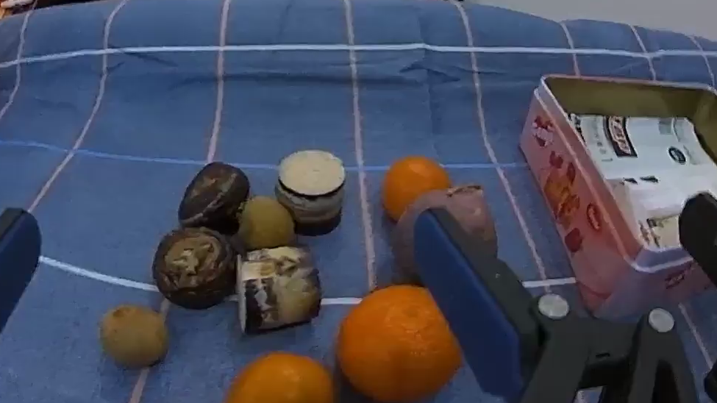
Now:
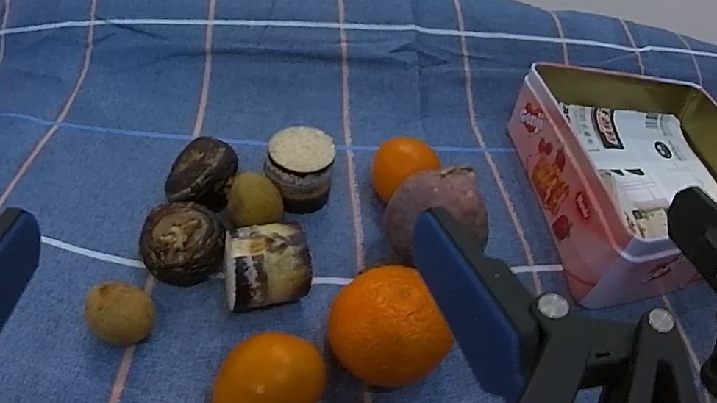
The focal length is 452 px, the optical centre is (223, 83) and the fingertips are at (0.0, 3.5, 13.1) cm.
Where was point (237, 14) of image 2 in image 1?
[247, 39]
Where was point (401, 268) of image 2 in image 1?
[411, 288]
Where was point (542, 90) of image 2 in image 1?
[551, 103]
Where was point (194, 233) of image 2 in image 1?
[206, 257]
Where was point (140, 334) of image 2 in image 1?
[154, 357]
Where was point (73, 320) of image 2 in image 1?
[89, 343]
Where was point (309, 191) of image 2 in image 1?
[320, 213]
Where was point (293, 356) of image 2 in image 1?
[301, 375]
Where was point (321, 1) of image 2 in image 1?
[330, 23]
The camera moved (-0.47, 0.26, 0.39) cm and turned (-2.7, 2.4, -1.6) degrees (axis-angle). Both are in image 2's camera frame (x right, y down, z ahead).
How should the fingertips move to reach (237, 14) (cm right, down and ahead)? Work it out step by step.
In image 1: (247, 39)
Lens distortion: small
With the camera's turn undone = (247, 39) rotated by (2.7, -2.4, 1.6) degrees = (230, 18)
Parallax in x = 230 - 237 = -7 px, too small to triangulate
Depth by eye ≈ 30.9 cm
Right of the camera = (x - centre x) × depth / focal length = (237 - 223) × 30.9 / 452 = 1.0 cm
Down from the camera = (y - centre y) × depth / focal length = (14 - 83) × 30.9 / 452 = -4.7 cm
From the fingertips = (right, down, depth) - fingertips = (1.0, -4.7, 30.9) - (0.0, 3.5, 13.1) = (1.0, -8.2, 17.8) cm
Between the fingers? no
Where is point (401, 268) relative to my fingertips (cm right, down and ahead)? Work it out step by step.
In image 1: (411, 288)
Lens distortion: too large to triangulate
Depth by eye ≈ 14.5 cm
Right of the camera ≈ 6.5 cm
Down from the camera ≈ 6.7 cm
From the fingertips = (right, down, depth) - fingertips = (6.5, 6.7, 14.5) - (0.0, 3.5, 13.1) = (6.5, 3.2, 1.4) cm
Between the fingers? no
